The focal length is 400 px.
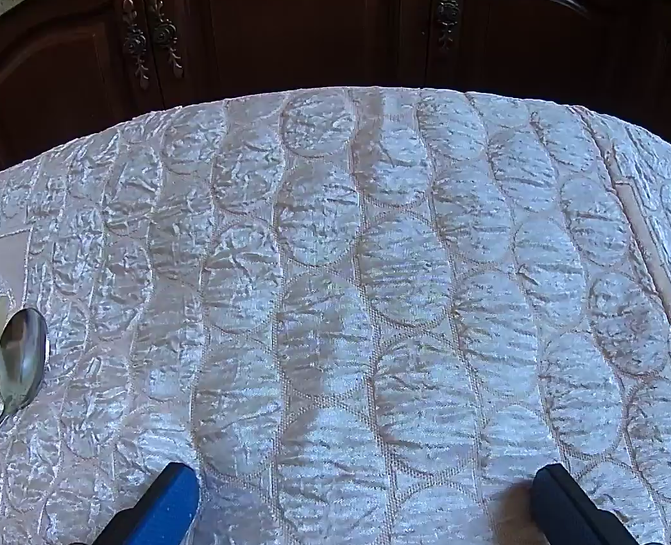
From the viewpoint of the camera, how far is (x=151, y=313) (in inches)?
5.40

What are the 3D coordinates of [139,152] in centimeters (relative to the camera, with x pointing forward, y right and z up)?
(16.5, -9.1, 6.0)

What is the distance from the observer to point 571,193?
0.474 feet

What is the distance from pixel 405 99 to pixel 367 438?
0.145 metres

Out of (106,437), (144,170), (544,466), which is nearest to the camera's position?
(544,466)

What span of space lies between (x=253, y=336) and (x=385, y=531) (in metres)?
0.073

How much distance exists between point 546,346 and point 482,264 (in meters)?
0.036

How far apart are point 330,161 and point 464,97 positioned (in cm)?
7.6

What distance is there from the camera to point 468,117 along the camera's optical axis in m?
0.163

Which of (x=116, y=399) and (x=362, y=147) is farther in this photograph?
(x=362, y=147)

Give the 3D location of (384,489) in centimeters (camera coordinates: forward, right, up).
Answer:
(9.1, 1.3, -5.6)

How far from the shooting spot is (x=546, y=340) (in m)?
0.117

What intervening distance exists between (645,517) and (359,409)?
0.308 ft

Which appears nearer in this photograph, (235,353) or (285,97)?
(235,353)

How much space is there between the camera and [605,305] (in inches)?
4.75

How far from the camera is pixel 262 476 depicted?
0.313 feet

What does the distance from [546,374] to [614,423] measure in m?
0.029

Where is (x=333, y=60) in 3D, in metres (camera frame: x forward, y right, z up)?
(0.533, -0.008, 0.321)

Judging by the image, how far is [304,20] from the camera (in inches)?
19.19

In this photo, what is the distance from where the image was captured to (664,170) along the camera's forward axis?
6.00 inches

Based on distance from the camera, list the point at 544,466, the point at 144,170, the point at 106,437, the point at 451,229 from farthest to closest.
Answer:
the point at 144,170
the point at 451,229
the point at 106,437
the point at 544,466

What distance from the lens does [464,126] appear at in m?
0.160

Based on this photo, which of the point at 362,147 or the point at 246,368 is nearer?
the point at 246,368
